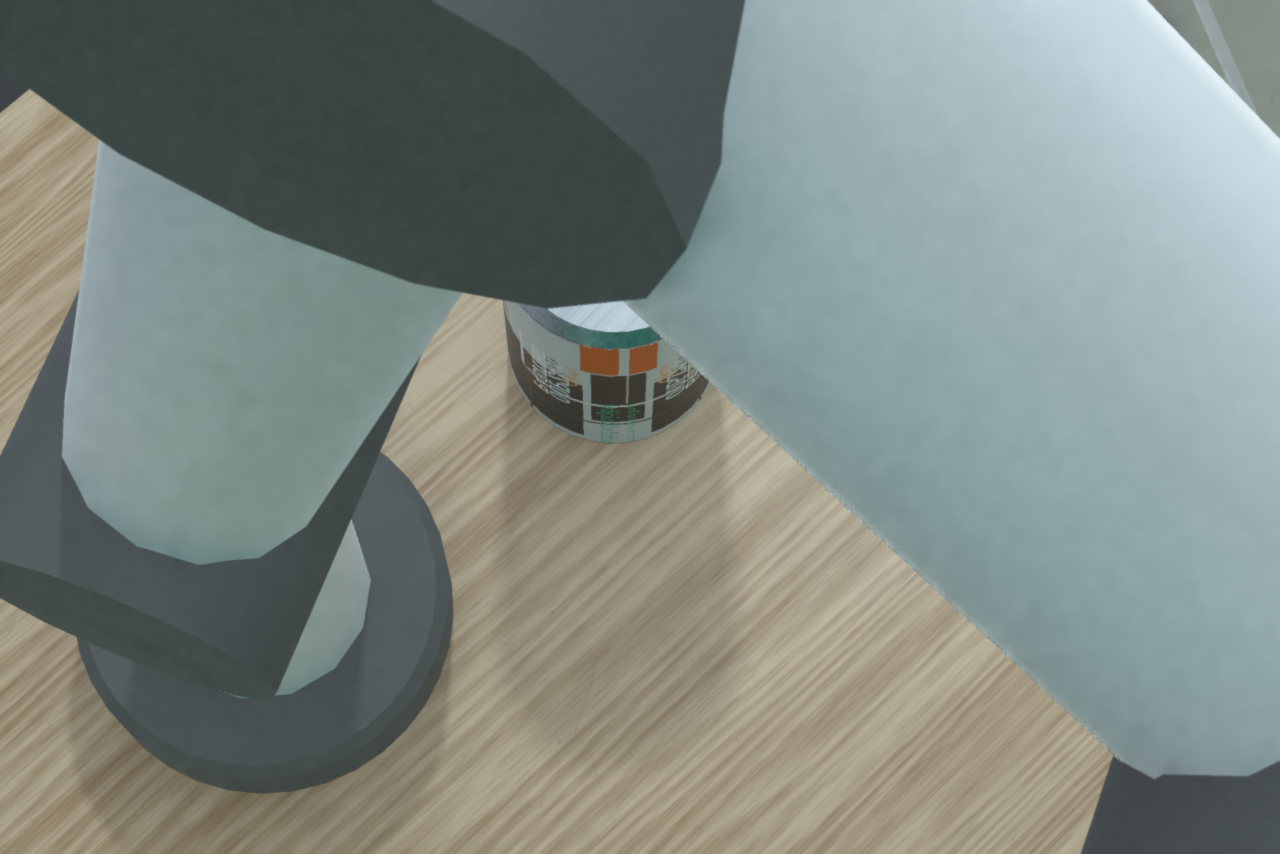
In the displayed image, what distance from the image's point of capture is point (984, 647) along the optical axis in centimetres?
91.4

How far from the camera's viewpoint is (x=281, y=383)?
1.600ft

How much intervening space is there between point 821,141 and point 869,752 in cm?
62.0

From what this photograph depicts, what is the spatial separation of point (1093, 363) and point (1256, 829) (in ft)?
0.22

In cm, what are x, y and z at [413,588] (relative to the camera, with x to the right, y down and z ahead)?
(-7.5, 5.3, 88.1)

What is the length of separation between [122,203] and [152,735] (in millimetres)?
443

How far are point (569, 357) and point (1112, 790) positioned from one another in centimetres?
49.6

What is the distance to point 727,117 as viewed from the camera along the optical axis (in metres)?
0.30

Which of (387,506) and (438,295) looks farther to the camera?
(387,506)

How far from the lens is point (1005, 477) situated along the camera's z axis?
12.59 inches

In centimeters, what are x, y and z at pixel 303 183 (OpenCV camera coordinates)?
(-4.1, -3.0, 32.8)

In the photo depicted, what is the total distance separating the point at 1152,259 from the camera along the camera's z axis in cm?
31.2

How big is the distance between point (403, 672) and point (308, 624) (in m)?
0.07

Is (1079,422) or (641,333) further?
(641,333)

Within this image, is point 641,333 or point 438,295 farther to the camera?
point 641,333

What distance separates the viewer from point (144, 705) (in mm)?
869

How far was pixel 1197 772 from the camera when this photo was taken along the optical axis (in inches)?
13.55

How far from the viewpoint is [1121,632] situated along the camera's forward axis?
12.97 inches

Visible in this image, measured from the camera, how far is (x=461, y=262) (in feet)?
1.09

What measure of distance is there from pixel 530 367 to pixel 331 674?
0.12m

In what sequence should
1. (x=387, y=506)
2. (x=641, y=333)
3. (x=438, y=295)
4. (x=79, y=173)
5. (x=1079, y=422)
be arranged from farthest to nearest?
(x=79, y=173) > (x=387, y=506) > (x=641, y=333) > (x=438, y=295) > (x=1079, y=422)

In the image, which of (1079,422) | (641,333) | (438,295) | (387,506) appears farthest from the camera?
(387,506)

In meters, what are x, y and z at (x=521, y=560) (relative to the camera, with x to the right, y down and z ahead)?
(-0.041, 0.046, 0.921)
